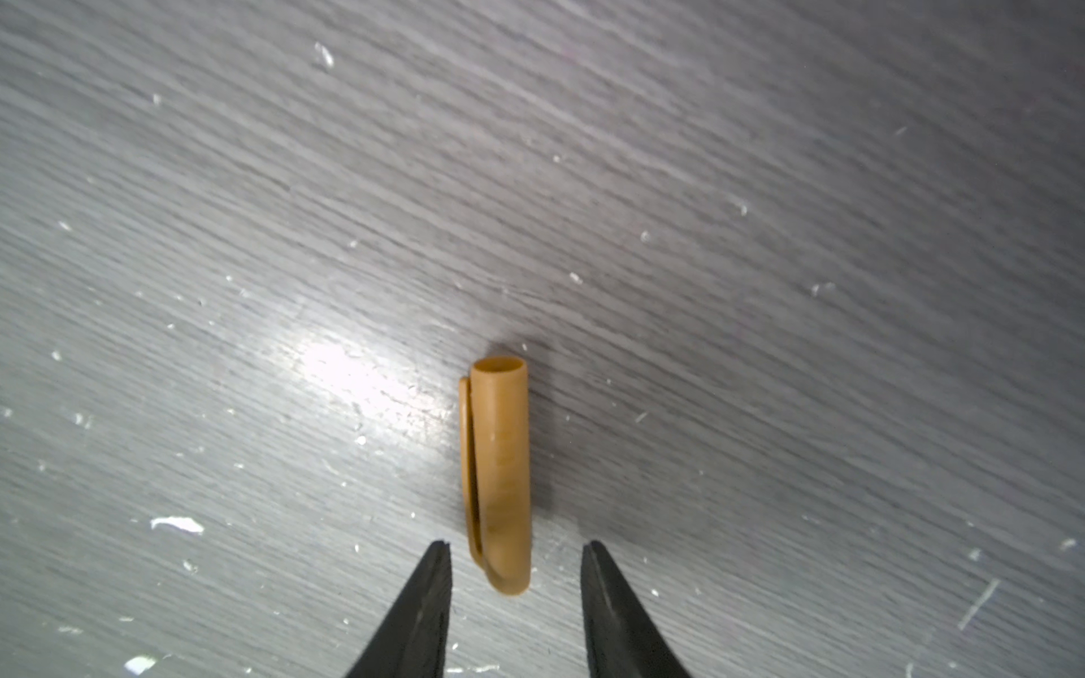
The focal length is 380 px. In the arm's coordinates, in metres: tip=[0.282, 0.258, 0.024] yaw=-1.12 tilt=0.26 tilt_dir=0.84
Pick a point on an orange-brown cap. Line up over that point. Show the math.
Orange-brown cap: at (502, 458)
Where the gripper would land: (514, 557)
Offset right in the picture ≈ -0.003 m
Offset up in the picture ≈ 0.027 m
Picture right, in the arm's axes = (cos(yaw), sin(yaw)) = (cos(-1.12), sin(-1.12)) = (0.436, -0.900)
Picture up, in the arm's axes = (-sin(yaw), cos(yaw)) = (0.900, 0.436)
Move = offset right × picture right + offset up × picture up = -0.003 × (0.436, -0.900) + 0.027 × (0.900, 0.436) = (0.023, 0.014) m
New position = tip + move = (0.282, 0.258) + (0.023, 0.014) = (0.305, 0.272) m
Length of the move = √(0.023² + 0.014²) = 0.027 m
Lined up before moving (within 0.02 m)? 0.027 ≥ 0.02, so no
